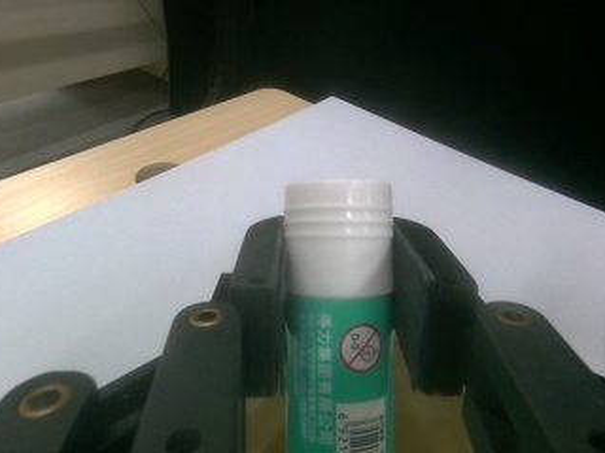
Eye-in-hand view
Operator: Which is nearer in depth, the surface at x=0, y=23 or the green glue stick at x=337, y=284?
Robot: For the surface at x=0, y=23 versus the green glue stick at x=337, y=284, closer to the camera is the green glue stick at x=337, y=284.
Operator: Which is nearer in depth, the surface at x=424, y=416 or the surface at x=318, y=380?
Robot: For the surface at x=424, y=416 versus the surface at x=318, y=380, closer to the camera is the surface at x=318, y=380.
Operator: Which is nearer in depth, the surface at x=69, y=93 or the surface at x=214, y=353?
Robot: For the surface at x=69, y=93 versus the surface at x=214, y=353, closer to the camera is the surface at x=214, y=353.
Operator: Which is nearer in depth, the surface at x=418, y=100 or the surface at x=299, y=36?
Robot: For the surface at x=418, y=100 versus the surface at x=299, y=36, closer to the camera is the surface at x=418, y=100.
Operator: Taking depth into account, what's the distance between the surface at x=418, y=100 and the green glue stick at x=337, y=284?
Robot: The distance of the surface at x=418, y=100 from the green glue stick at x=337, y=284 is about 89 cm.
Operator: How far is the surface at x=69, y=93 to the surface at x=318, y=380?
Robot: The surface at x=69, y=93 and the surface at x=318, y=380 sit about 210 cm from each other.
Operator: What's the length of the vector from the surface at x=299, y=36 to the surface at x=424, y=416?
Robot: The surface at x=424, y=416 lies at a distance from the surface at x=299, y=36 of about 108 cm.
